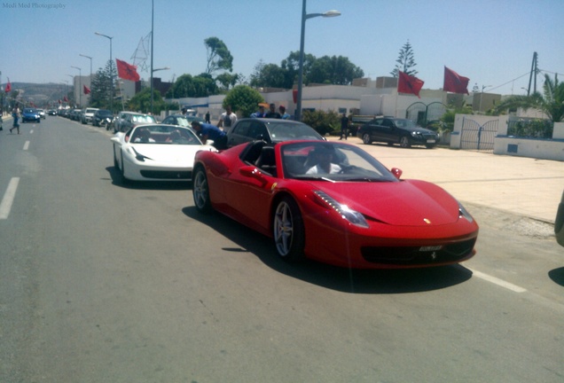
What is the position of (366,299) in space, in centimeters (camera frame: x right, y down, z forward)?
(72, 92, 463)

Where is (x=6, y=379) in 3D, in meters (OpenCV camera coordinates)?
(-1.61, 1.09, 3.16)

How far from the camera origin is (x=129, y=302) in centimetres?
438

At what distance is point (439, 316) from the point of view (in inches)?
170

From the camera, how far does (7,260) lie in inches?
216

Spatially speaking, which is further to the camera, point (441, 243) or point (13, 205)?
point (13, 205)

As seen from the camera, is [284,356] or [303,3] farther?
[303,3]

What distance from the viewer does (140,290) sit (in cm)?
470

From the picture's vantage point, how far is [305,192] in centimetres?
533

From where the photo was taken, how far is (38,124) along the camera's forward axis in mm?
47188

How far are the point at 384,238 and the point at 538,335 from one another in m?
1.41

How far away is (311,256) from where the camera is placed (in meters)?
5.22

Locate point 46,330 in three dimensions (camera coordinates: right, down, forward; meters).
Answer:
(-1.66, 0.98, 3.82)

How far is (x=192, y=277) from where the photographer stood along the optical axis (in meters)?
5.07

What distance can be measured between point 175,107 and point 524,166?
5568 cm

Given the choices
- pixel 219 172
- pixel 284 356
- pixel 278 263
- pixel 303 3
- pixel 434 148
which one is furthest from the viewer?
pixel 434 148

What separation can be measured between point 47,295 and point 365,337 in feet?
8.66

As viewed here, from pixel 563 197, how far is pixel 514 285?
3.60ft

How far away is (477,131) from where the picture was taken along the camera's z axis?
26.0 m

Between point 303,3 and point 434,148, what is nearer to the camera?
point 303,3

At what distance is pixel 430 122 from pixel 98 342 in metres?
29.9

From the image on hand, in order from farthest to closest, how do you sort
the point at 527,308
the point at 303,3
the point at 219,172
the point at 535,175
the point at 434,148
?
the point at 434,148
the point at 303,3
the point at 535,175
the point at 219,172
the point at 527,308

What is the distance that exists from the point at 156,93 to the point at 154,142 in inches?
2621
